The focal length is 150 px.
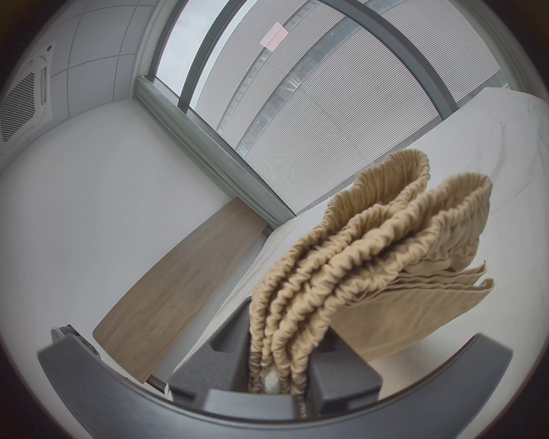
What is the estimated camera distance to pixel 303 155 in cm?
100.7

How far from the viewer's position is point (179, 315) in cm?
67.2

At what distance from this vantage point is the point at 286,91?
2.619 feet

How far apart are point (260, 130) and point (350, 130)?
65.8 cm

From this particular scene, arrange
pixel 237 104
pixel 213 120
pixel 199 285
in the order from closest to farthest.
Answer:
pixel 199 285 → pixel 237 104 → pixel 213 120

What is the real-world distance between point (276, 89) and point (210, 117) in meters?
0.70

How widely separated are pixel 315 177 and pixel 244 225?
691mm

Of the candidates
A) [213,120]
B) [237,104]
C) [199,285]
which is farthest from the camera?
[213,120]

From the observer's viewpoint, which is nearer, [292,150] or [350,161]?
[350,161]

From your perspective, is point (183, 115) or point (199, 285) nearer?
point (199, 285)

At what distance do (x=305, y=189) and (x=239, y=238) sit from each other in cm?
65.2

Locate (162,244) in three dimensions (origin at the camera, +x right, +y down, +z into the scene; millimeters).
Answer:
(-741, 162, 840)

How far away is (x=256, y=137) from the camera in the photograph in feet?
3.57

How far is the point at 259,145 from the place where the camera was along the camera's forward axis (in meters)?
1.12

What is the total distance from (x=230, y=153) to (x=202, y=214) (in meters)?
0.56

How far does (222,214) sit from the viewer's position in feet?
3.86

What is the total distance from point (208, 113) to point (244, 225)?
1112 millimetres

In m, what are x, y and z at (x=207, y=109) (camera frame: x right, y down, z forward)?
(-0.620, -1.037, 1.109)

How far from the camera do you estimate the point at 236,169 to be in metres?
1.14

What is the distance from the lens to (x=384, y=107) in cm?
60.5

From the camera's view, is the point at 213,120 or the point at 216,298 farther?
the point at 213,120

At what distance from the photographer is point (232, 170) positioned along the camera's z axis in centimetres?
114.1

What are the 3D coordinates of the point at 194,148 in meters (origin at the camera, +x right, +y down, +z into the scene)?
(-0.711, -0.642, 1.142)
